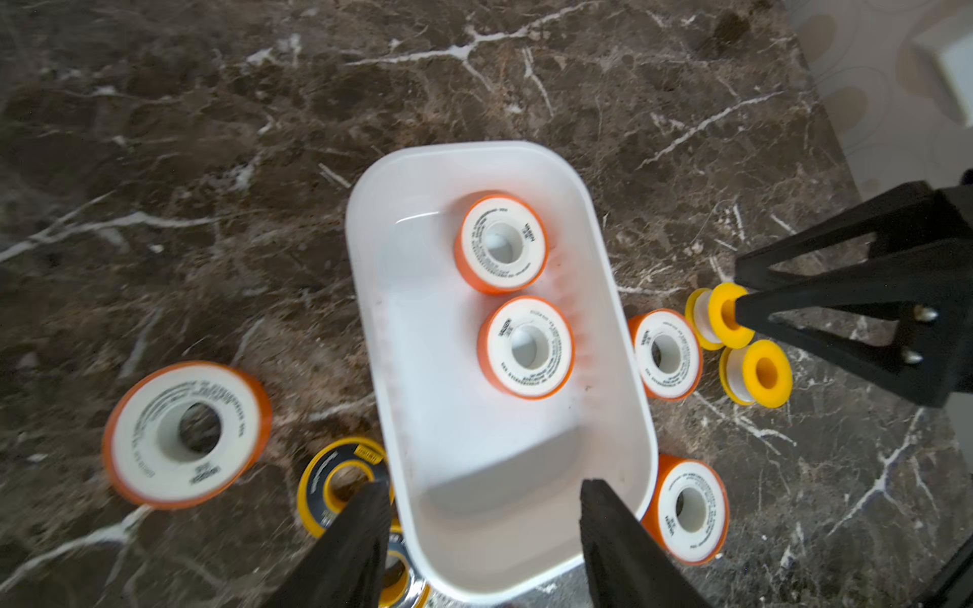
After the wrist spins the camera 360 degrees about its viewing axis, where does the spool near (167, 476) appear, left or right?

left

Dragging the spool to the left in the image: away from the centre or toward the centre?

away from the centre

